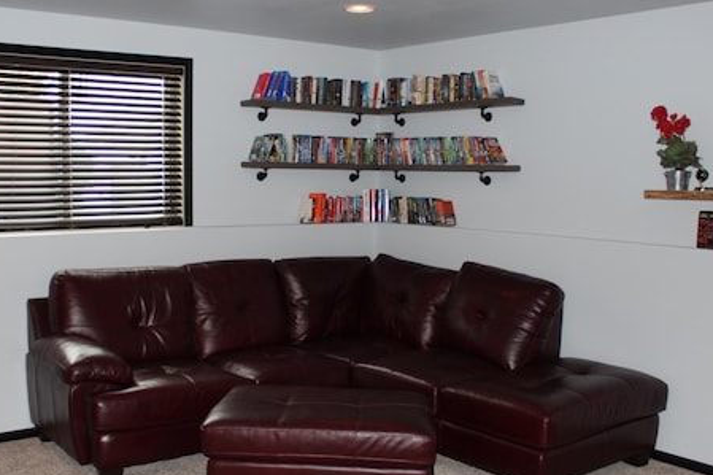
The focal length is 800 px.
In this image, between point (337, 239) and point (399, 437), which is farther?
point (337, 239)

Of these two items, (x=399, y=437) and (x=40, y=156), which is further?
(x=40, y=156)

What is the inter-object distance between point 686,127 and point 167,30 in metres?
2.98

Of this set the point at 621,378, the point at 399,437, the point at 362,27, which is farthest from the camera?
the point at 362,27

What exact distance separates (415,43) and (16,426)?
138 inches

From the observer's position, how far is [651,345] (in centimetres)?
430

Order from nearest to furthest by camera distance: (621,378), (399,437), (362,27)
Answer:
(399,437), (621,378), (362,27)

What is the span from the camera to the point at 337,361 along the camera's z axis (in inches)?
174

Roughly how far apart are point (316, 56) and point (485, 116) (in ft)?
4.05

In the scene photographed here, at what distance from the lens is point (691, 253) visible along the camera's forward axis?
13.5 ft

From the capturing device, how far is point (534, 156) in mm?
4934

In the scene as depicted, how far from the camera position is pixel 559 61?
476cm

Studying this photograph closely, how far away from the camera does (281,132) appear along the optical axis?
5419 mm

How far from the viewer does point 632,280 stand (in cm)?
436

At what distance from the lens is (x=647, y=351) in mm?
4325

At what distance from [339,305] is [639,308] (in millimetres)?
1748

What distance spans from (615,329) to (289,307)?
1875 mm

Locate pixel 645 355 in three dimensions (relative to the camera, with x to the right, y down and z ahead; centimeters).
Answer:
(153, 63, 434)

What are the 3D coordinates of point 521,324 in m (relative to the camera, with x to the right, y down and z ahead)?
(0.88, 0.47, 4.32)

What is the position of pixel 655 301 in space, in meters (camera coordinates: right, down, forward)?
(1.56, 0.33, 4.28)

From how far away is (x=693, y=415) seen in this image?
4.13 meters

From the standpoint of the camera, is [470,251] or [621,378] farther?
[470,251]

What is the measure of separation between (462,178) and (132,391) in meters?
2.70
